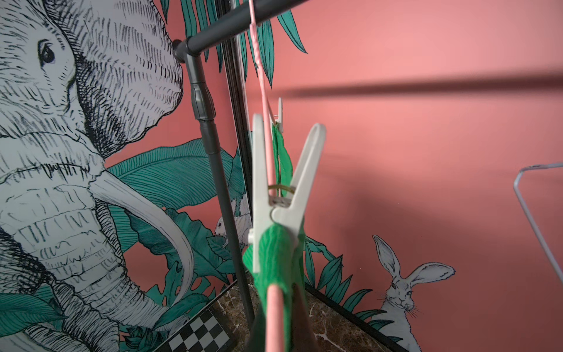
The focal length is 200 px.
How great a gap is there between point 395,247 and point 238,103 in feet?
1.963

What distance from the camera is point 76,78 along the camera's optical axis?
15.17 inches

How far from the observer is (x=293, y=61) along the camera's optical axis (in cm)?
51.1

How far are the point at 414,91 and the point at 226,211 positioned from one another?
1.362ft

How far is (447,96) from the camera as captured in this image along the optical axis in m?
0.342

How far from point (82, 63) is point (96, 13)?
95mm

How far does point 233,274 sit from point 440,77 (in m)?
0.856

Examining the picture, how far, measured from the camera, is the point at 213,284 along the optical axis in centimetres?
75.4

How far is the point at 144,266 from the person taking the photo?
554 millimetres

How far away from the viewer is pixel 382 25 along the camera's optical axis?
36.9 cm

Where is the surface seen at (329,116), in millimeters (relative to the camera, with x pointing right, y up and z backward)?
(127, 150, -494)

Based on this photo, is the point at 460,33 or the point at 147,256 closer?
the point at 460,33

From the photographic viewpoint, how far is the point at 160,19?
46.8 centimetres

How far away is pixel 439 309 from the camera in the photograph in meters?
0.460

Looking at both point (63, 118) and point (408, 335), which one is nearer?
point (63, 118)

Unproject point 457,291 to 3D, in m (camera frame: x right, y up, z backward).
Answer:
(0.384, -0.221, -0.423)

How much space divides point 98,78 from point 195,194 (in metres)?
0.339

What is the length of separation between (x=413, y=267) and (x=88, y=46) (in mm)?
829

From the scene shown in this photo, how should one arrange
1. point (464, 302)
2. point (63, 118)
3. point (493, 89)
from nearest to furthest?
point (493, 89) < point (63, 118) < point (464, 302)

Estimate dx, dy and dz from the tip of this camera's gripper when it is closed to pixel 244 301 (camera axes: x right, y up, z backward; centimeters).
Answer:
(-8.2, -21.9, -38.0)

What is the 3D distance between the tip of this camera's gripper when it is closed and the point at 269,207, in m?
0.039

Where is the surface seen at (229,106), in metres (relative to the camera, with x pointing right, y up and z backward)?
(-0.164, 0.232, -0.657)

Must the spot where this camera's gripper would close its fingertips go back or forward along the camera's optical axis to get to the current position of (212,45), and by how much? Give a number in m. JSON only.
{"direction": "forward", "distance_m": 0.151}

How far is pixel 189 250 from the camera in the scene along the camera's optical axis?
647 millimetres

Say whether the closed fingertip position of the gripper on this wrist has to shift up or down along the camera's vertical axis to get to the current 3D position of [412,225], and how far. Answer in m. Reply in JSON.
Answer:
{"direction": "down", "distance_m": 0.042}

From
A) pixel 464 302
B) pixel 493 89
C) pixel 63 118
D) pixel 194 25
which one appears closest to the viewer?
pixel 493 89
